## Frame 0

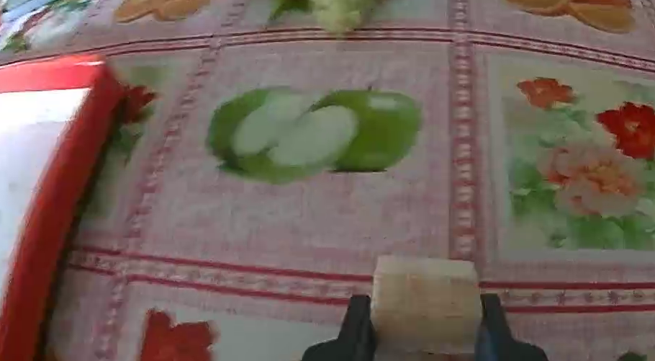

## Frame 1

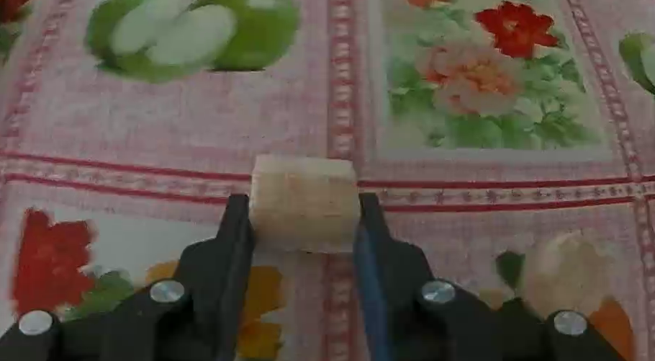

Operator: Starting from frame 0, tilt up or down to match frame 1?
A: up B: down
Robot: B
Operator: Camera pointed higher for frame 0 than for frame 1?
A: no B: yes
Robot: B
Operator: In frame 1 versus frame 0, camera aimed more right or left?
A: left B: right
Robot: B
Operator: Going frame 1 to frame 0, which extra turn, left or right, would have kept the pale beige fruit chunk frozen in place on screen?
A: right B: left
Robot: A
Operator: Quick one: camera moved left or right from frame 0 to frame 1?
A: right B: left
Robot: A
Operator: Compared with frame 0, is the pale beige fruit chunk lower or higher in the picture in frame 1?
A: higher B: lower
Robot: A
